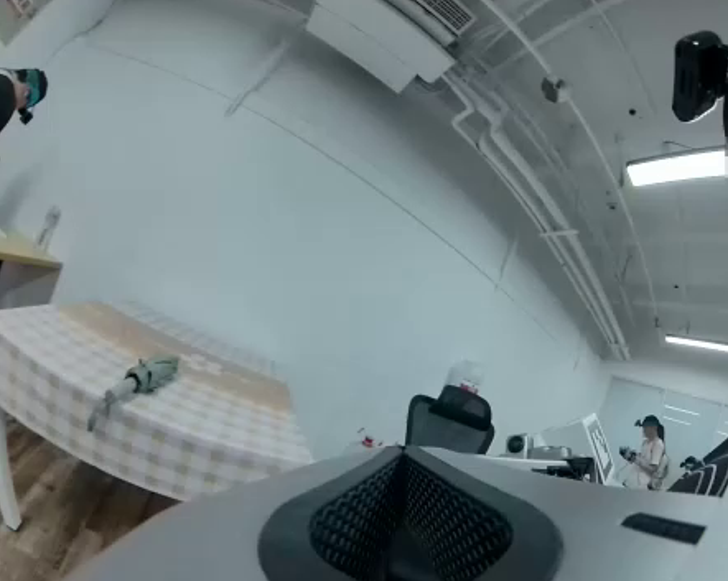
<question>Is the surface at (262, 367) further away from the camera than the table at pixel (190, 428)?</question>
<answer>Yes</answer>
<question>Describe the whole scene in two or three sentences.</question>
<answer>A wide-angle view shows a white-walled indoor room with exposed pipes, an air duct and bright rectangular lights overhead. On the left, a folded green umbrella lies on a table with a checkered cloth, above a wood-look floor. A black office chair and a person in a dark cap are in the background, and part of a grey device with a dark mesh-textured piece fills the bottom of the view.</answer>
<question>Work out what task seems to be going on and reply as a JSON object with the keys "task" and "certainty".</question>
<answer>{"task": "possibly handling the folded umbrella on the checkered table, though nothing is being gripped yet", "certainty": "low"}</answer>
<question>Estimate the camera's range to the surface at (465, 364).</question>
<answer>1.86 m</answer>
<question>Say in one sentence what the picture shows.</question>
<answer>The picture shows a distorted wide-angle view of a white room from a gripper's camera, with a folded green umbrella on a checkered tablecloth to the left and an office chair and a person farther back.</answer>
